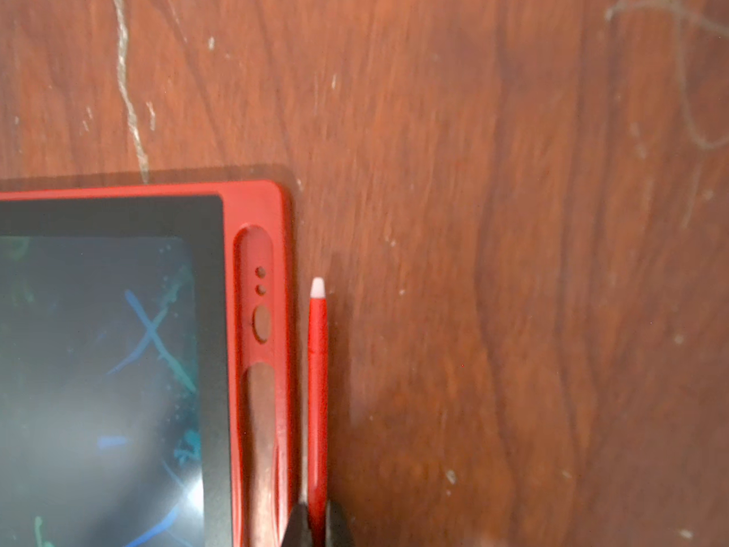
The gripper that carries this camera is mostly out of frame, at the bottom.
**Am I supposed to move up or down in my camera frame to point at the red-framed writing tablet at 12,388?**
up

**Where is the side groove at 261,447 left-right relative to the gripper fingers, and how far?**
left: 1.6 centimetres

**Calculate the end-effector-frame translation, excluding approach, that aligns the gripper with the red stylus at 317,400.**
left: 0.2 centimetres, then up: 3.3 centimetres

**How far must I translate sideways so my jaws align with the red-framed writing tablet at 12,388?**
left: 9.8 centimetres

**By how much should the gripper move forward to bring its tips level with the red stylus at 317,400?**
approximately 0.5 centimetres

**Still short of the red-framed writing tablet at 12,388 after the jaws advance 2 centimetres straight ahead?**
yep

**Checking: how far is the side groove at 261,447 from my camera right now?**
approximately 9.6 centimetres

